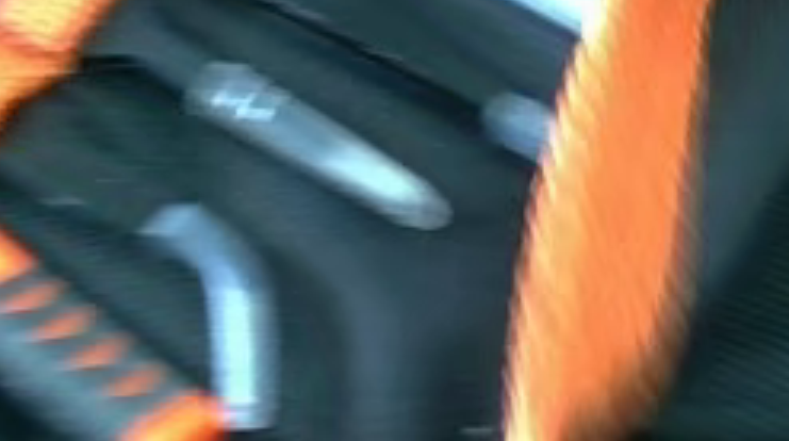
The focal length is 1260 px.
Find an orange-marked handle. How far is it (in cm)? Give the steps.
Location: (1, 311)
Edges: (3, 391), (78, 296)
Apparent size = sqrt((78 - 3)^2 + (391 - 296)^2) = 121 px
Actual size: about 1.1 cm
Depth = focal length * actual size / apparent size = 1260 * 1.1 / 121 = 11.5 cm
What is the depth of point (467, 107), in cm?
12.4
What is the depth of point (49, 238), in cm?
11.9
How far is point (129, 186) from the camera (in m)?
0.123
